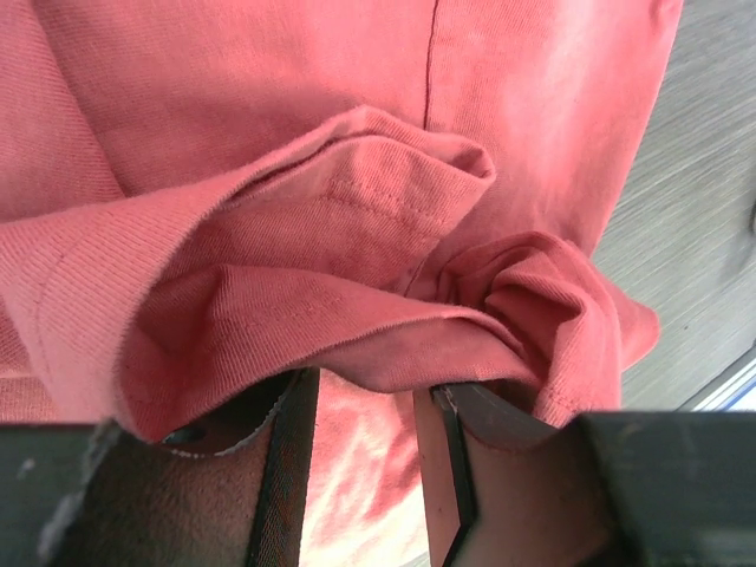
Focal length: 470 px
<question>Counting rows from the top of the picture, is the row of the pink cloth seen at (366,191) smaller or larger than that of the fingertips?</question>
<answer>smaller</answer>
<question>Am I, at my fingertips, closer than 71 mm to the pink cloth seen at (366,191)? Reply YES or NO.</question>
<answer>YES</answer>
